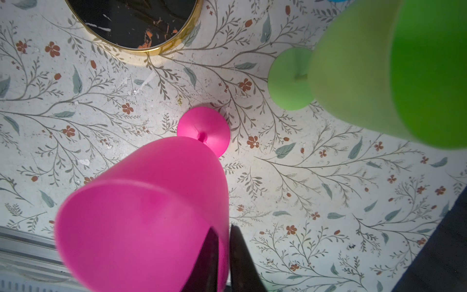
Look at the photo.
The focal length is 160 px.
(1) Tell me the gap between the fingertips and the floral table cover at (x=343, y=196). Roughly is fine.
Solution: 26 cm
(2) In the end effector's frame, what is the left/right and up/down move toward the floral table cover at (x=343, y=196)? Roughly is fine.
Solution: right: 20 cm, down: 11 cm
